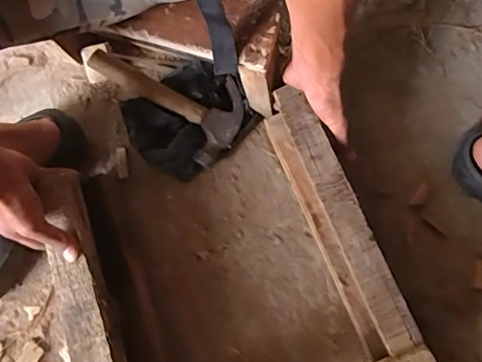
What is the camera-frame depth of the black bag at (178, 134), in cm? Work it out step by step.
Edges: (147, 162), (244, 95)
True size across the line of sight ≈ 16.3 cm
Size in the image = √((244 − 147)² + (162 − 95)²) = 118 px
Focal length ≈ 480 px
Depth = focal length × true size / size in the image = 480 × 16.3 / 118 = 66.3 cm
